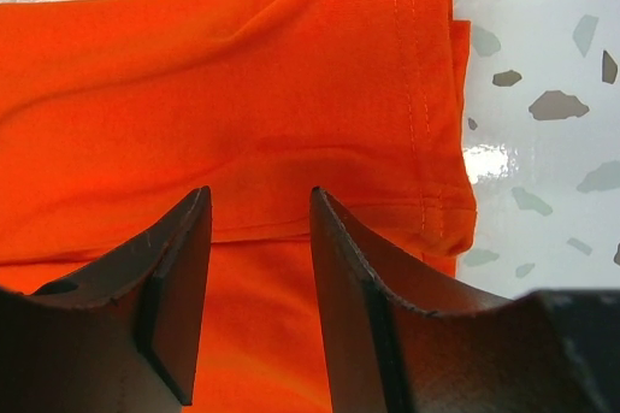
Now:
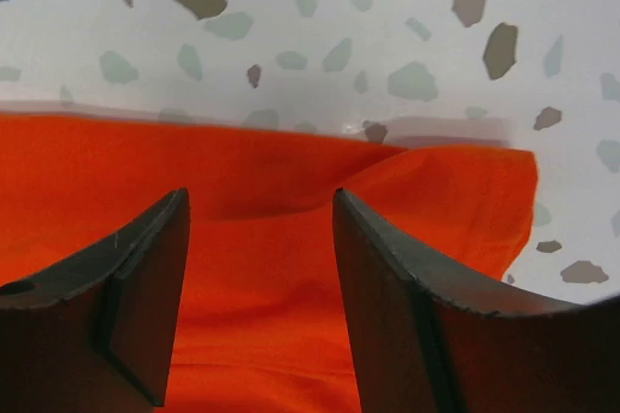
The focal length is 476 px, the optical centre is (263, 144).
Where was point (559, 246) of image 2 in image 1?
[518, 76]
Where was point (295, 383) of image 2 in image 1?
[260, 266]
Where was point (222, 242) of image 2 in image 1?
[159, 109]
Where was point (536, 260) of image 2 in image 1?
[495, 97]
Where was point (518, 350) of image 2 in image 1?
on the gripper
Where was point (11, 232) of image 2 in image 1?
out of view
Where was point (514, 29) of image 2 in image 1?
out of view
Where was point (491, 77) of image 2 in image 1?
out of view
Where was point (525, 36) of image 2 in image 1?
out of view
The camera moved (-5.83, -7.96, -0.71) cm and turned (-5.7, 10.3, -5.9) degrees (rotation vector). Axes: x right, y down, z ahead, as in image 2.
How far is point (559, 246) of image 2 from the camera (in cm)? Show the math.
Match in image 1: (518, 76)
Lens distortion: small
Without the rotation = (518, 76) rotated by (5.7, -10.3, 5.9) degrees = (427, 55)
Shift in y = 55 - 246 = -191 px
Pixels from centre = 55 - 144 = -89 px
Depth = (focal length * move down - pixels from centre * move ahead) / shift = (476 * (-7.96) - (-89) * (-0.71)) / (-191) = (-3788.96 - 63.19) / (-191) = -3852.15 / (-191) = 20.2 cm
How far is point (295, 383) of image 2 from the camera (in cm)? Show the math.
Match in image 1: (260, 266)
Lens distortion: small
Without the rotation = (260, 266) rotated by (5.7, -10.3, 5.9) degrees = (164, 213)
Shift in y = 213 - 383 = -170 px
Pixels from centre = 213 - 144 = 69 px
Depth = (focal length * move down - pixels from centre * move ahead) / shift = (476 * (-7.96) - 69 * (-0.71)) / (-170) = (-3788.96 - (-48.99)) / (-170) = -3739.97 / (-170) = 22.0 cm
